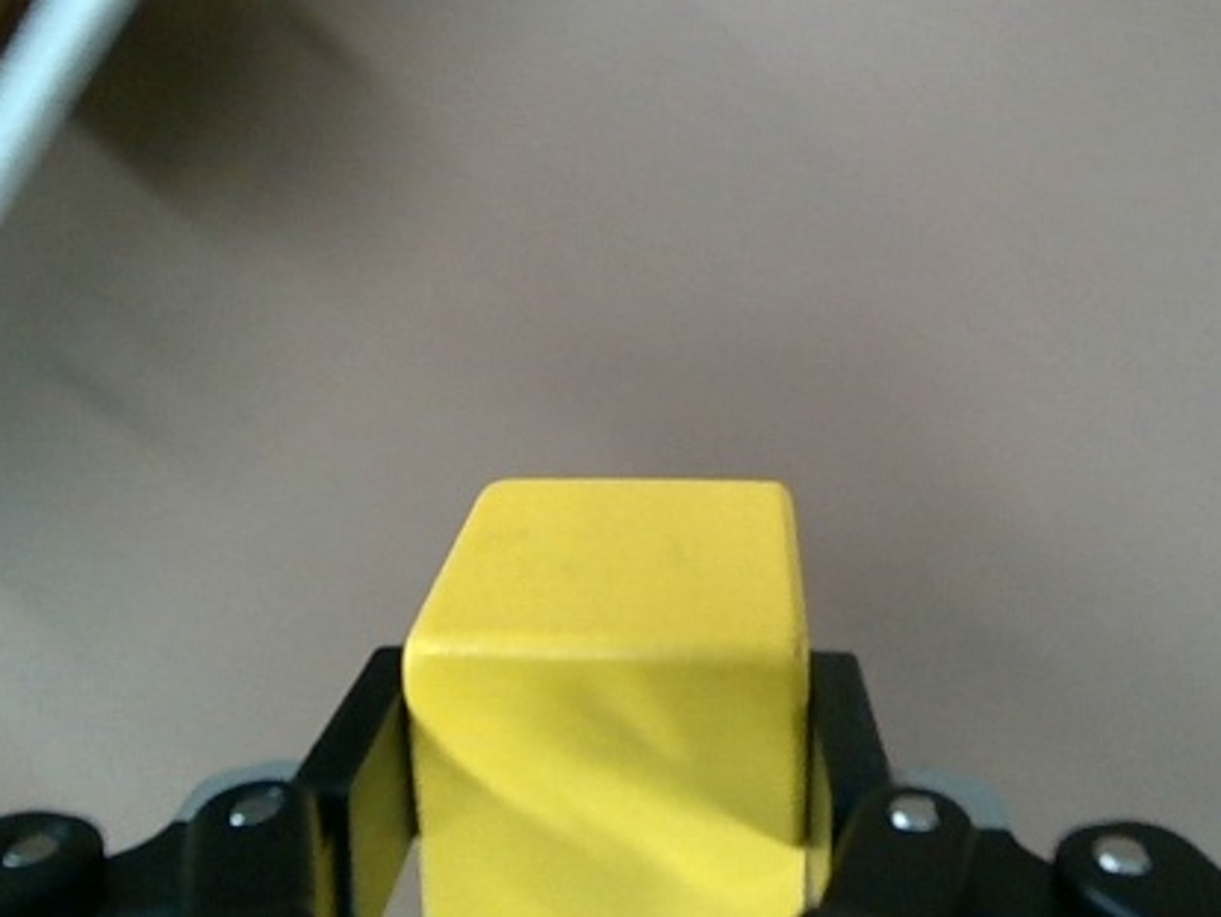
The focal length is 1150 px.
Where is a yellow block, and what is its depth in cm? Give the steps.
Location: (609, 720)
Edges: (411, 726), (806, 726)
Apparent size = 806 − 411 = 395 px
True size ≈ 4.7 cm
Distance from the camera = focal length × true size / apparent size = 1150 × 4.7 / 395 = 13.7 cm
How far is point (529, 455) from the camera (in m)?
0.428
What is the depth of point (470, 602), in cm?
14.4
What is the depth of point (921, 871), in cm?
10.6
